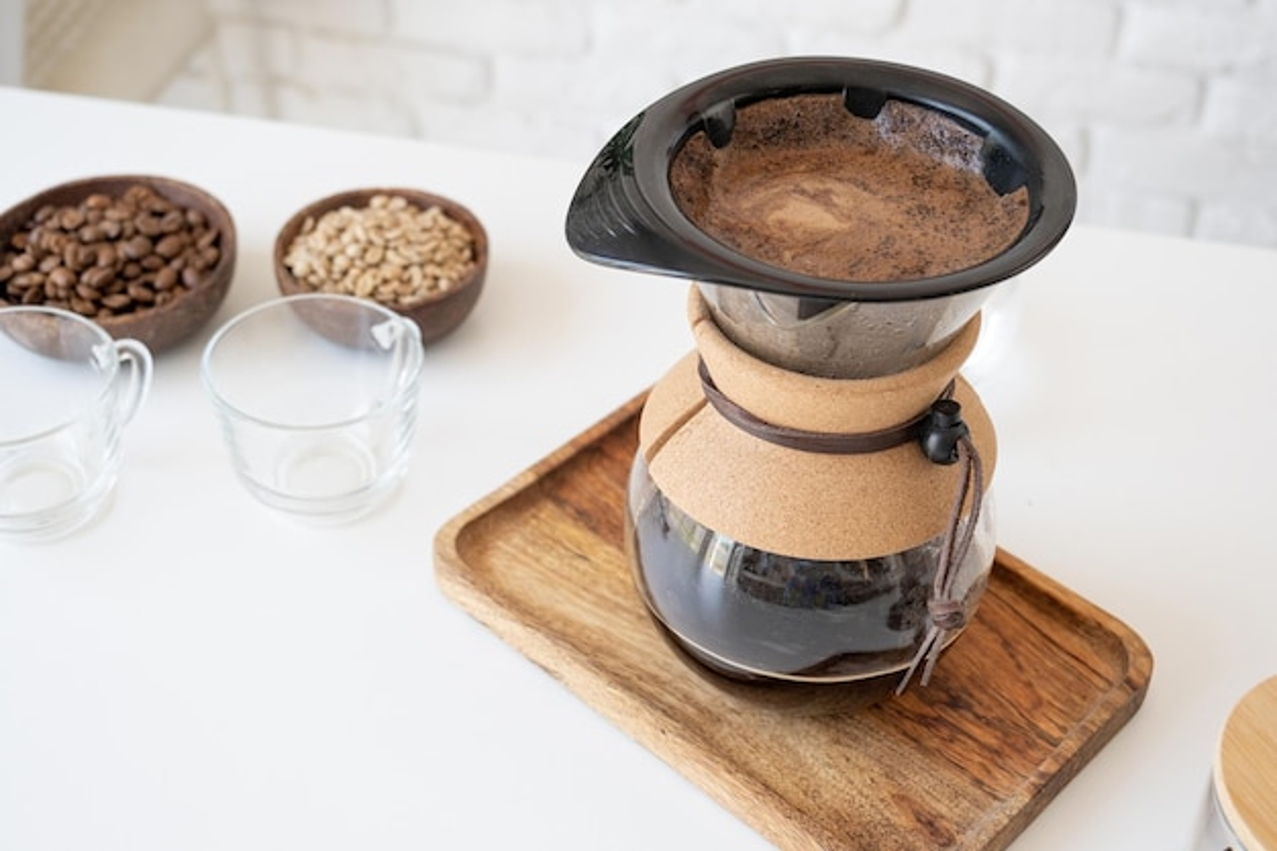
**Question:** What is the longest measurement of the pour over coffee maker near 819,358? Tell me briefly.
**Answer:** About 18.5 centimetres.

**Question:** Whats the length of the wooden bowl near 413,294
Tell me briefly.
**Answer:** Best guess, 8.1 centimetres.

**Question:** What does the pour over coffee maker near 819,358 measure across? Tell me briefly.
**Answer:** roughly 12.3 centimetres

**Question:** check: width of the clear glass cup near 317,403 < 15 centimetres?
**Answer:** yes

